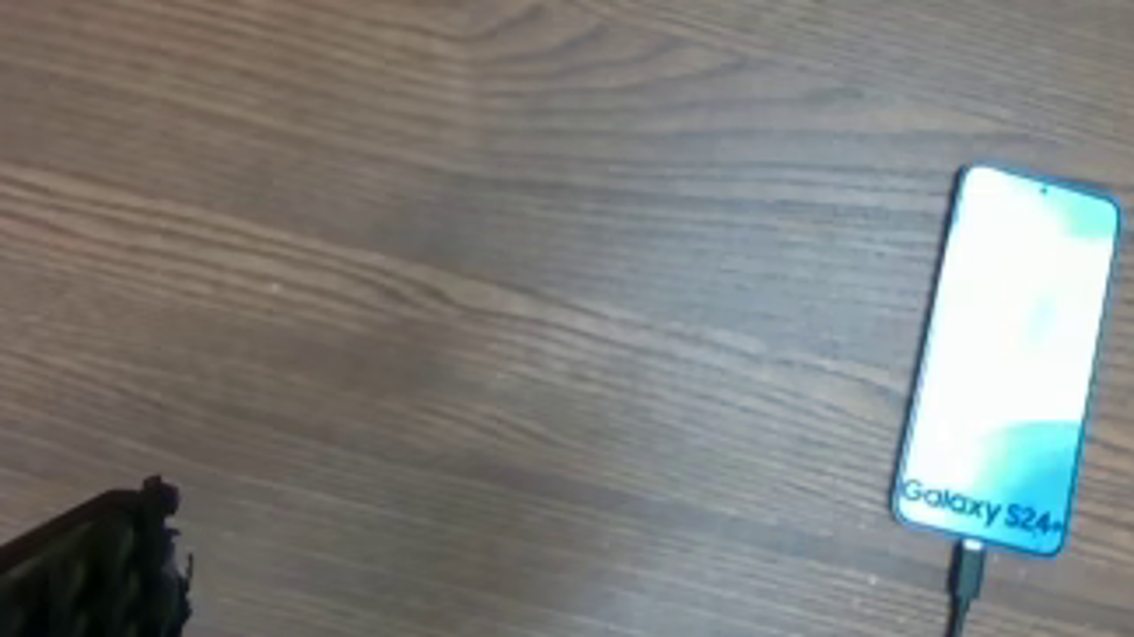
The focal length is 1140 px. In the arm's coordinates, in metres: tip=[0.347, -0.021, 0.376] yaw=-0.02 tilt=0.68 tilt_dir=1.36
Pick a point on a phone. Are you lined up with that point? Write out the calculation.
Phone: pixel (1027, 260)
Where the gripper would land, going straight down: (574, 431)
Error right in the picture ≈ 0.193 m
Error up in the picture ≈ 0.075 m
Picture right, in the arm's axes = (cos(yaw), sin(yaw)) = (cos(-0.02), sin(-0.02)) = (1.000, -0.020)
Picture up, in the arm's axes = (-sin(yaw), cos(yaw)) = (0.020, 1.000)
Move = error right × picture right + error up × picture up = 0.193 × (1.000, -0.020) + 0.075 × (0.020, 1.000) = (0.195, 0.071) m
Target = tip + move = (0.347, -0.021) + (0.195, 0.071) = (0.542, 0.050) m
Distance to move = √(0.195² + 0.071²) = 0.208 m
Lined up (within 0.02 m)? 0.208 ≥ 0.02, so no
